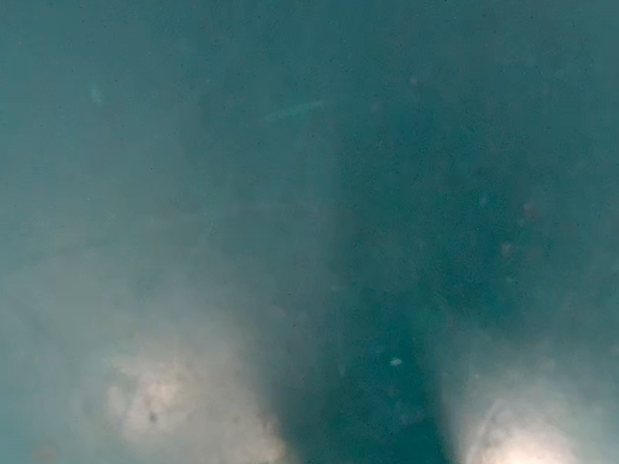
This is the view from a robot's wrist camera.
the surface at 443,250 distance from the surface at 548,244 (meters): 0.017
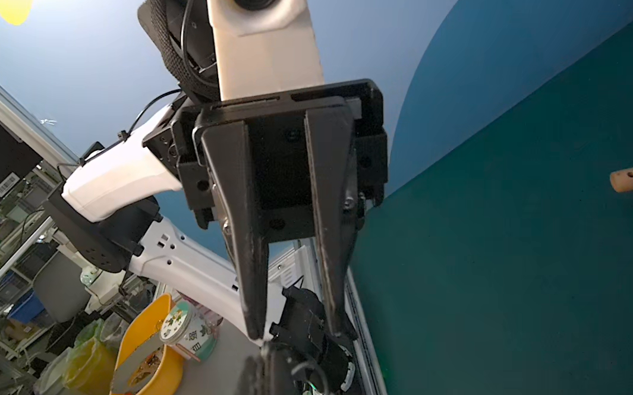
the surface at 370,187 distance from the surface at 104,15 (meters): 0.618
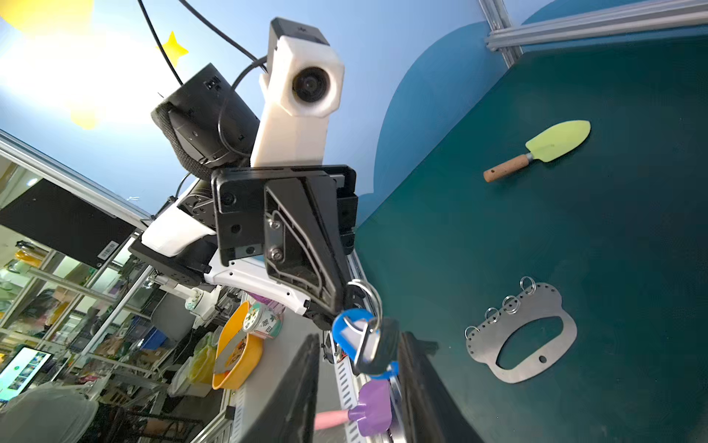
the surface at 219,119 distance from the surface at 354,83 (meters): 0.544
